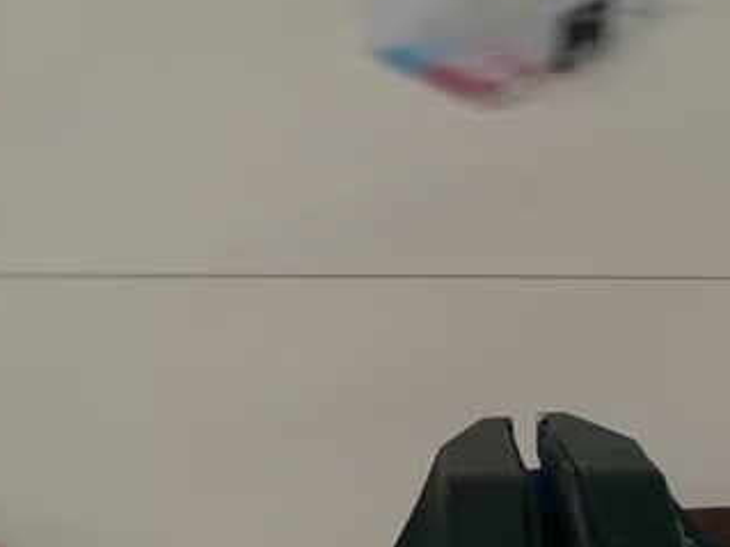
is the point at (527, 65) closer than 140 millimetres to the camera no
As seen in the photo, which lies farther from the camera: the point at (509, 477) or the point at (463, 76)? the point at (463, 76)
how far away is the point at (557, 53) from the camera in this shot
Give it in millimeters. 328 millimetres
